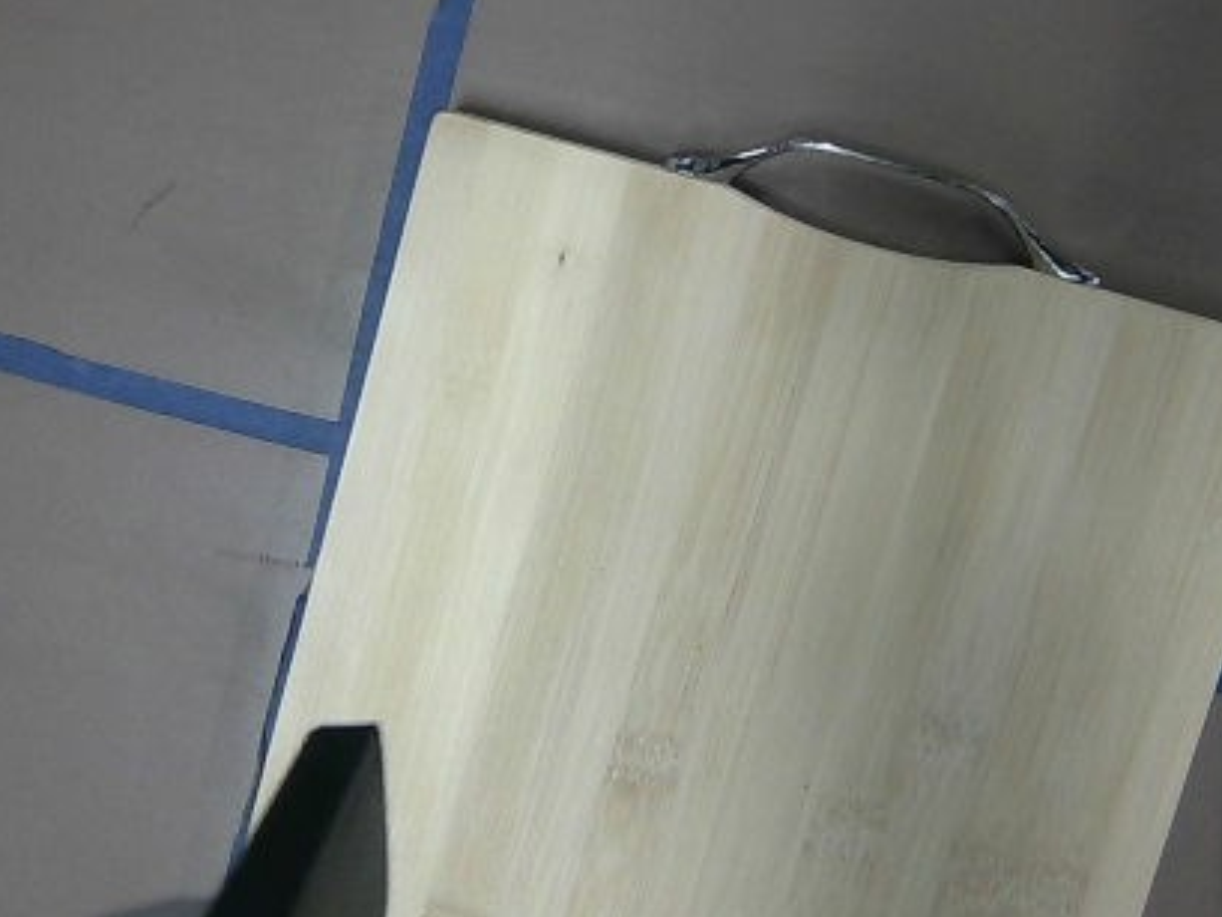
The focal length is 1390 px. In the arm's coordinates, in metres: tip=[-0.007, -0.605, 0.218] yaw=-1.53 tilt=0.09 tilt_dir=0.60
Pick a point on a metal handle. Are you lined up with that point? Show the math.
Metal handle: at (897, 165)
Spot straight below the gripper: (776, 451)
Error right in the picture ≈ 0.033 m
Error up in the picture ≈ 0.075 m
Picture right, in the arm's axes = (cos(yaw), sin(yaw)) = (cos(-1.53), sin(-1.53)) = (0.041, -0.999)
Picture up, in the arm's axes = (-sin(yaw), cos(yaw)) = (0.999, 0.041)
Move = error right * picture right + error up * picture up = 0.033 * (0.041, -0.999) + 0.075 * (0.999, 0.041) = (0.076, -0.030) m
Goal = tip + move = (-0.007, -0.605) + (0.076, -0.030) = (0.069, -0.635) m
Length of the move = sqrt(0.076^2 + (-0.030)^2) = 0.082 m
Lined up (within 0.02 m)? 0.082 >= 0.02, so no
